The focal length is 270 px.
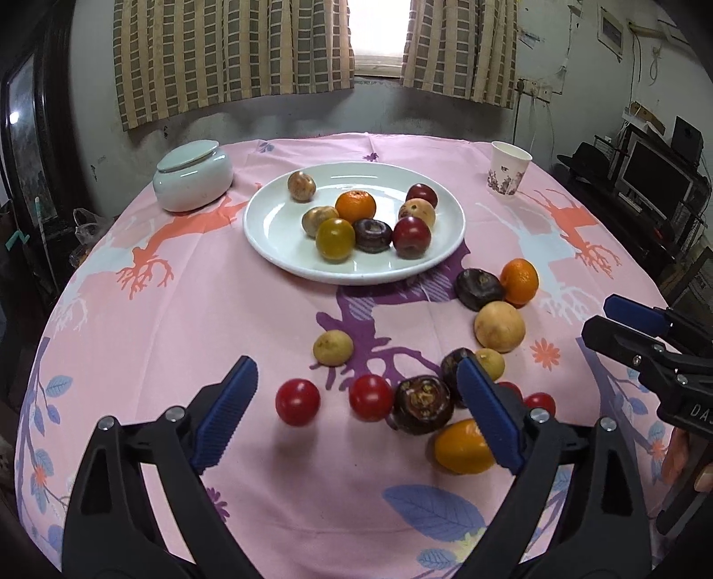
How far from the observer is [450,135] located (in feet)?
3.22

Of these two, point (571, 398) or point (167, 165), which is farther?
point (167, 165)

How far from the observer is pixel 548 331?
218 mm

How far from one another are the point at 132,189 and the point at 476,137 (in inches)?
61.23

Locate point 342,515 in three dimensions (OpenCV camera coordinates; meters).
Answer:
(-0.009, 0.143, 0.122)

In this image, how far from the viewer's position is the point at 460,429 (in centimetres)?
13.8

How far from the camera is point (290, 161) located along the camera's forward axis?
43.9 cm

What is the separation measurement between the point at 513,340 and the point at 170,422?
22.5 cm

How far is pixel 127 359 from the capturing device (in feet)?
0.59

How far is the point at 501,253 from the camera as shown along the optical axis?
0.30 meters

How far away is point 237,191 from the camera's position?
39.1 cm

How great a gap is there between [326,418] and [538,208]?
441 millimetres

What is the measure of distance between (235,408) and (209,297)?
0.588 feet

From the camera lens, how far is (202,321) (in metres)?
0.22

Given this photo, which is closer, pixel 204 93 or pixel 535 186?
pixel 535 186

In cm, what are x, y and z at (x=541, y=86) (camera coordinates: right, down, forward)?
(84.3, -89.4, 78.2)

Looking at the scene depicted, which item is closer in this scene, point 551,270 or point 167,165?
point 551,270

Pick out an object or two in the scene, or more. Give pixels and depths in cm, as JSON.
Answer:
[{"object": "white plate", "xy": [277, 236], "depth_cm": 29.7}, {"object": "lidded ceramic jar", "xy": [192, 174], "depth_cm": 32.0}, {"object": "dark brown fruit", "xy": [421, 404], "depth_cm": 16.1}, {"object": "pink tablecloth", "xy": [178, 320], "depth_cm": 21.5}]
